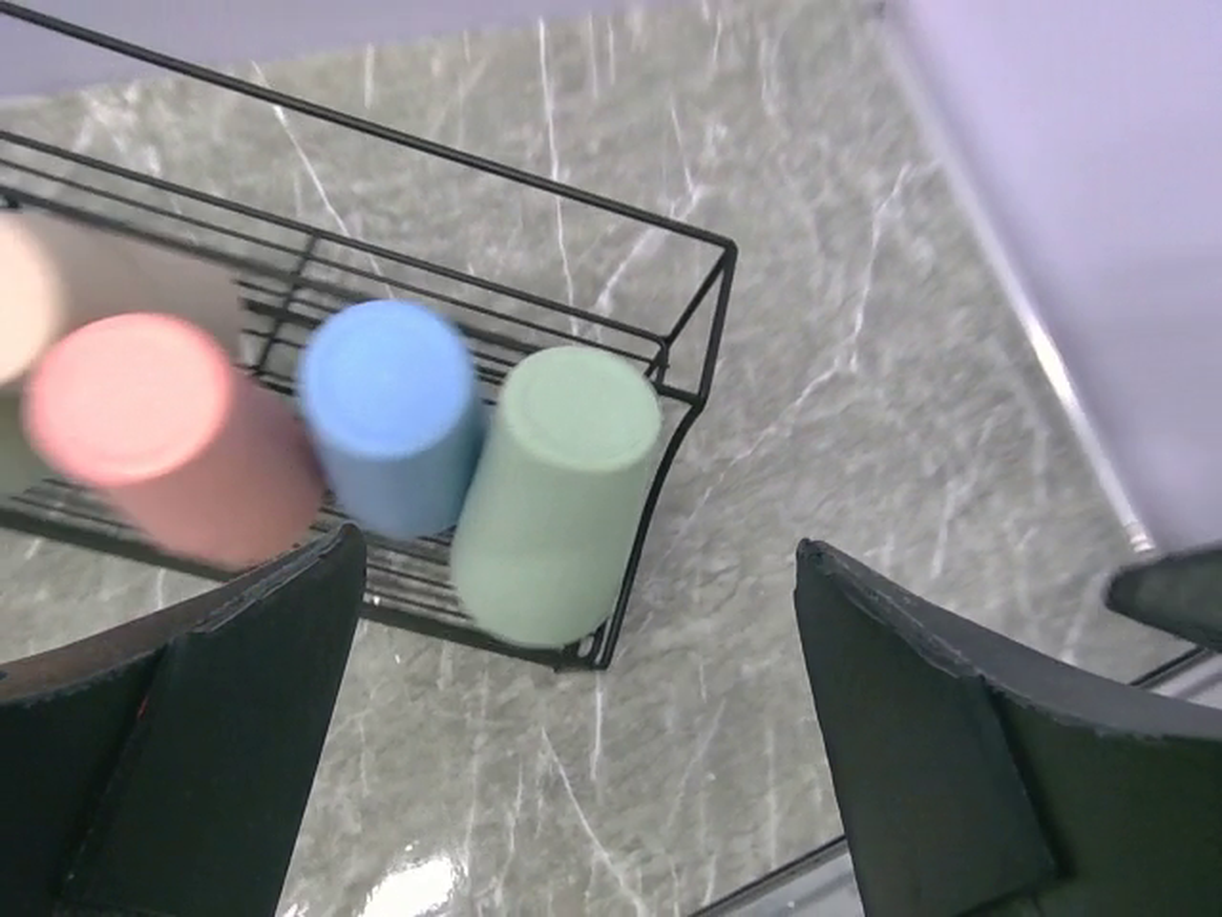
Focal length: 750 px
What width must the gripper clear to close on the pale-green tumbler in inches?
=> 2.7 in
I'm curious how wide the blue cup at (x=392, y=404) is. In inches, please.
=> 2.4 in
What's the z-distance of the beige cup at (x=33, y=289) from the camera in inches?
=> 9.7 in
So how far away from us is the pale-green tumbler in this picture in inches?
=> 10.5 in
For the log: distance between the blue cup at (x=392, y=404) and the salmon-pink cup at (x=146, y=411) in inches?
=> 3.1 in
